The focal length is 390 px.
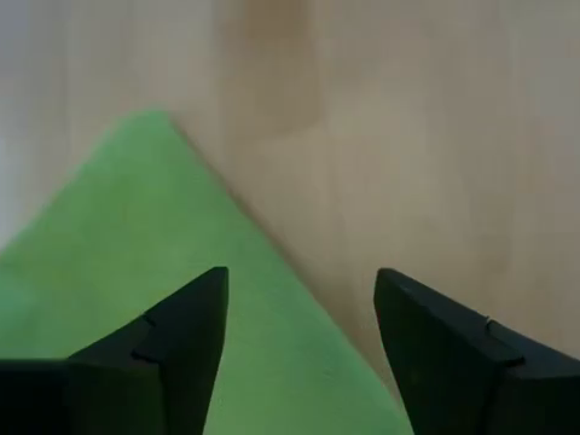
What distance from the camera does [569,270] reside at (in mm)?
131

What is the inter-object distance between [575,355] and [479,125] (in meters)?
0.083

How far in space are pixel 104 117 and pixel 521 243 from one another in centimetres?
20.0

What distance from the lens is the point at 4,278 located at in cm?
20.8

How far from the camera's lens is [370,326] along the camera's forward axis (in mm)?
148

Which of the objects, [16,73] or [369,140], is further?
[16,73]

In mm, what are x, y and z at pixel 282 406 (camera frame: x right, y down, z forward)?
(-3, 75, 153)

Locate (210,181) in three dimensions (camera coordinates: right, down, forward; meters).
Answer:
(-0.037, -0.016, 0.178)

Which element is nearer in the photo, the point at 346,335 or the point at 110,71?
the point at 346,335

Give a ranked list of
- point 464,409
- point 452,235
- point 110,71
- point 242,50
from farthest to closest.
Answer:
point 110,71 > point 242,50 > point 452,235 > point 464,409

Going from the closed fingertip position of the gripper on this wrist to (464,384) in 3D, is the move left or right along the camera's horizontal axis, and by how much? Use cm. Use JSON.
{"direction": "right", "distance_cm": 2.6}

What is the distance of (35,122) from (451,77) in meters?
0.222

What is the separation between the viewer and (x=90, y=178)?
0.654 feet

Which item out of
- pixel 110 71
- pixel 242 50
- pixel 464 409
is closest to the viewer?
pixel 464 409

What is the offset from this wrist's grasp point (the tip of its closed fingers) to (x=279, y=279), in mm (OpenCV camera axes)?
(-8, 6, 52)

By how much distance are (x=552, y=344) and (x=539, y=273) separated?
0.076ft

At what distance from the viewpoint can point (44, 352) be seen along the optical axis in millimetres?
192

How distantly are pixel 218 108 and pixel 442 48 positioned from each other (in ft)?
0.320

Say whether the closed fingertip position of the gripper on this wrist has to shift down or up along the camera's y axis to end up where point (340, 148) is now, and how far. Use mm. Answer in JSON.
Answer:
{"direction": "up", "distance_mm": 48}

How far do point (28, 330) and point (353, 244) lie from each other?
0.581 feet

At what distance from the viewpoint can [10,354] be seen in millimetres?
199

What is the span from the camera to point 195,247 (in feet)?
0.578

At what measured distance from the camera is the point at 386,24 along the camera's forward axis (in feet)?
0.529

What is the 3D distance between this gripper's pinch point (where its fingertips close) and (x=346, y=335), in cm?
5.0

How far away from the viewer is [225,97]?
18.1cm

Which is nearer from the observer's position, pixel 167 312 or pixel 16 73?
pixel 167 312

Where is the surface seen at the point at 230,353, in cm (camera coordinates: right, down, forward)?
(-2.5, 5.7, 16.3)
